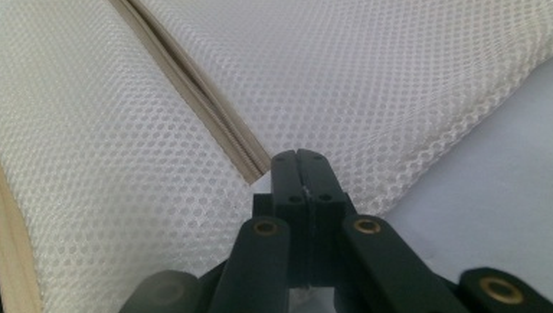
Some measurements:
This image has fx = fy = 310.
Which is farther from the spot the photo was taken from, the spot at pixel (409, 32) or the spot at pixel (117, 155)? spot at pixel (409, 32)
Estimate, in the real 3D scene, the distance from the spot at pixel (267, 157) to the spot at pixel (409, 32). Measure in centimeters. 10.4
Tell me if the spot at pixel (267, 157) is farther away than the spot at pixel (74, 284). Yep.
